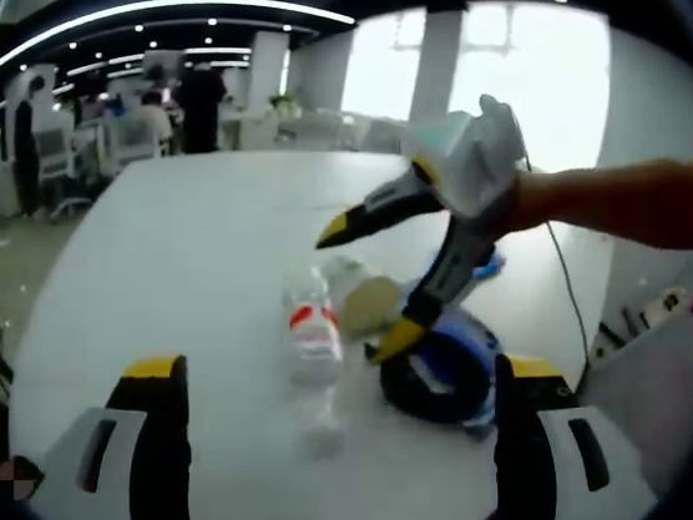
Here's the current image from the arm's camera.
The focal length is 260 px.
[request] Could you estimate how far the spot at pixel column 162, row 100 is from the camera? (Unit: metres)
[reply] 2.074 metres.
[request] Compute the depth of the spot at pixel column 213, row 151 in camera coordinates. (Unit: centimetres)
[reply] 231.1 centimetres.
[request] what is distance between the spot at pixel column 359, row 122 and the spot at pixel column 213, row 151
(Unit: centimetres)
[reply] 158.6 centimetres.
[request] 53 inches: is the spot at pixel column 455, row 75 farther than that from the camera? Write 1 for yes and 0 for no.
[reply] 1
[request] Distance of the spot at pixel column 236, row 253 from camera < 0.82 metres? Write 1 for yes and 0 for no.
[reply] 1
